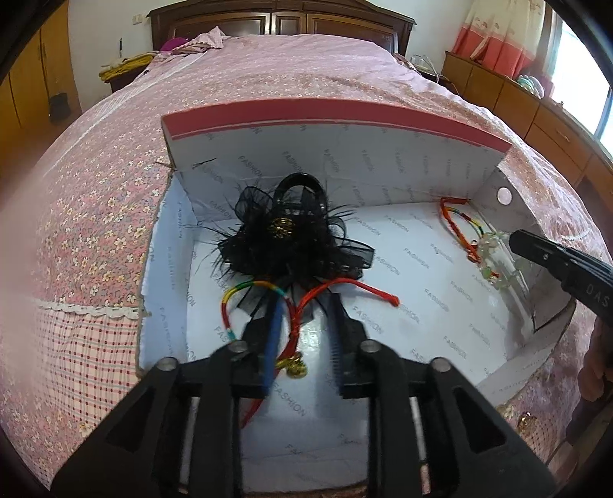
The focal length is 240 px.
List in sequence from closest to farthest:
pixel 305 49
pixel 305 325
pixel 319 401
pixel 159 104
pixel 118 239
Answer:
pixel 319 401 < pixel 305 325 < pixel 118 239 < pixel 159 104 < pixel 305 49

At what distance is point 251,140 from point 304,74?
1.511ft

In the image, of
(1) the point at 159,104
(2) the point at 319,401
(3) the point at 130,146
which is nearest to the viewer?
(2) the point at 319,401

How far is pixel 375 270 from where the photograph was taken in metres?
0.148

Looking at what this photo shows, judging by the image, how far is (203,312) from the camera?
123 mm

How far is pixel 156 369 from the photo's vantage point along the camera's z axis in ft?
0.197

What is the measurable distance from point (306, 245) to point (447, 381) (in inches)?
3.37

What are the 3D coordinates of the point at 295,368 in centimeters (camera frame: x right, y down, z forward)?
(-0.3, 6.3, 10.7)

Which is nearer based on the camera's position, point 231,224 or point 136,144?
point 231,224

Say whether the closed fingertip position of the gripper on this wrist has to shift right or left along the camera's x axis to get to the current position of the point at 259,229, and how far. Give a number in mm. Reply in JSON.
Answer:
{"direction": "left", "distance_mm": 21}

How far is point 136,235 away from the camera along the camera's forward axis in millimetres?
151

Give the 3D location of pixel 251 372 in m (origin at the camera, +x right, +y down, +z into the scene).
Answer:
(-0.017, 0.042, 0.067)

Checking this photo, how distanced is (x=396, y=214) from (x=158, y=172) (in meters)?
0.229

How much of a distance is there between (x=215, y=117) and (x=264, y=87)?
365 millimetres

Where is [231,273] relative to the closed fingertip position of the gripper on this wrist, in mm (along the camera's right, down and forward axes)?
(-44, -17, 10)

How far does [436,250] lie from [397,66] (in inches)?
49.73

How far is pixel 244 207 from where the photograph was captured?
0.123m

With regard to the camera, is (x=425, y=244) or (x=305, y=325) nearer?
(x=305, y=325)

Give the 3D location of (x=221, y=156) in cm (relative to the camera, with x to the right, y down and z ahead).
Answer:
(-4.7, -5.1, 12.5)

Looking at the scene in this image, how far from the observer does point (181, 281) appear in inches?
4.76

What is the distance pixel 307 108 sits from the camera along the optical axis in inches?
4.42

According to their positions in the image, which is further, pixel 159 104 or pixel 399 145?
pixel 159 104

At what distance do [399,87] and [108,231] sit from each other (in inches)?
28.45

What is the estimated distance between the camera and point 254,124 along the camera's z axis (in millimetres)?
113

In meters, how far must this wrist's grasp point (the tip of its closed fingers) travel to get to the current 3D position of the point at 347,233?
0.063

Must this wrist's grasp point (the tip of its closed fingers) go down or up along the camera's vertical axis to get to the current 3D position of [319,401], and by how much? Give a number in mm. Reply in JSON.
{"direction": "down", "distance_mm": 44}

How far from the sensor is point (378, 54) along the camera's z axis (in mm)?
1041
